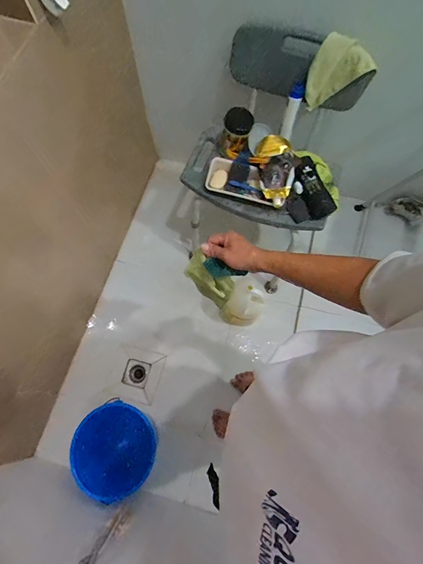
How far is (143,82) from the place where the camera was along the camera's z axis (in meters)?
1.290

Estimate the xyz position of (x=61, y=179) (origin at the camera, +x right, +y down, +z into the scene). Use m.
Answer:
(-0.608, -0.414, 1.264)

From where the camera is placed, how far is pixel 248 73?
104.4 centimetres

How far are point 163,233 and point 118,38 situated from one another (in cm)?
74.9

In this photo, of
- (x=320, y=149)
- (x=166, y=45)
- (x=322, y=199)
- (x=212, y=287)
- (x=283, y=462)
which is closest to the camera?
(x=283, y=462)

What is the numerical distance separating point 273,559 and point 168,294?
1.173m

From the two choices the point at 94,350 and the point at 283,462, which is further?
the point at 94,350

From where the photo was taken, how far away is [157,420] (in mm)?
1279

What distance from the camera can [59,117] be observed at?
3.949ft

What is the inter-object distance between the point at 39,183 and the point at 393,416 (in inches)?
53.59

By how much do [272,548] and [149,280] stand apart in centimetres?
120.2

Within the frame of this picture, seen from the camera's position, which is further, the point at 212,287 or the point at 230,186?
the point at 230,186

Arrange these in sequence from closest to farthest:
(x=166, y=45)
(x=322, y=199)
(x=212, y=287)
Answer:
(x=212, y=287), (x=322, y=199), (x=166, y=45)

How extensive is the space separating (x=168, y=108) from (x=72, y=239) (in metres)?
0.703

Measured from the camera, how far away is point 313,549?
20.0cm

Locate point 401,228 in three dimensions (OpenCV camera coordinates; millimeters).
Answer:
(878, -247, 1443)

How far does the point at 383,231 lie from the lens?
1461 millimetres

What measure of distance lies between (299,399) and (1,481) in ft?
3.952

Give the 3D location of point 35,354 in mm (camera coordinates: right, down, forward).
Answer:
(-683, 281, 1217)

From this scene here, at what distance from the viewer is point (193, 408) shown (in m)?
1.293

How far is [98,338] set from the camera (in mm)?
1334

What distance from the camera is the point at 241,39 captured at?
97.7cm

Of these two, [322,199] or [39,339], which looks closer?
[322,199]
